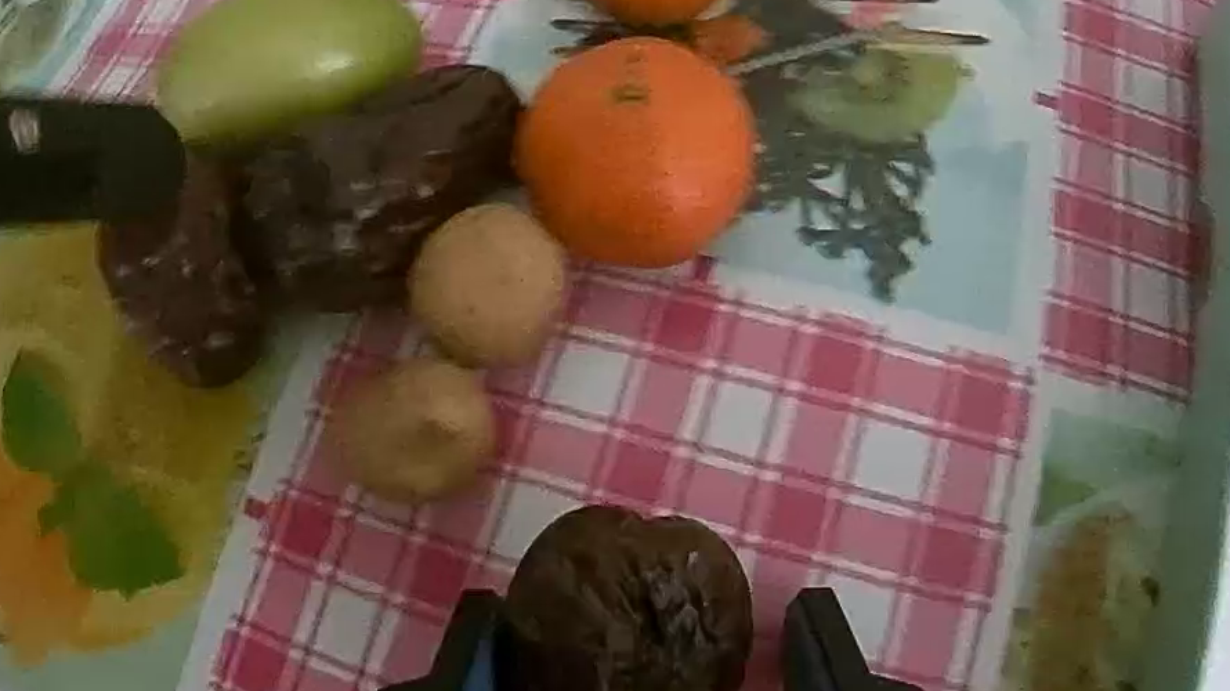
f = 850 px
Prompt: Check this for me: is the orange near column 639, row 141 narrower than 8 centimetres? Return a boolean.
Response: true

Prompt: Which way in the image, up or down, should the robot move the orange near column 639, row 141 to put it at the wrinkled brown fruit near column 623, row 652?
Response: down

